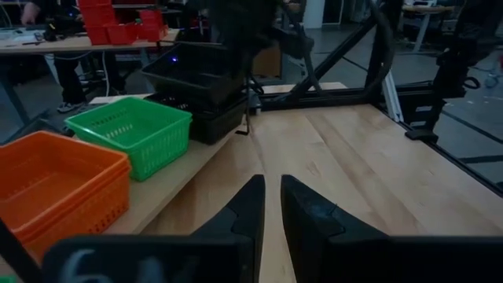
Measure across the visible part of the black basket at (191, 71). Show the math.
Physical span ≈ 16.0 cm
Edge pixels: (156, 60), (243, 83)
Span in the image = √((243 − 156)² + (83 − 60)²) = 90 px
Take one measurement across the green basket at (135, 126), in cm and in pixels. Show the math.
Physical span ≈ 17.1 cm
Edge pixels: (66, 120), (184, 152)
Span in the image = √((184 − 66)² + (152 − 120)²) = 122 px
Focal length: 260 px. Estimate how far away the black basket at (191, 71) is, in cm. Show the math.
Distance = focal length × physical span ÷ span in the image = 260 × 16.0 ÷ 90 = 46.2 cm
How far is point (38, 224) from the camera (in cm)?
19.4
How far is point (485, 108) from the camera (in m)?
2.738
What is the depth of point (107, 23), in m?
1.806
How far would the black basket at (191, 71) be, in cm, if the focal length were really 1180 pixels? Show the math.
Distance = focal length × physical span ÷ span in the image = 1180 × 16.0 ÷ 90 = 209.8 cm
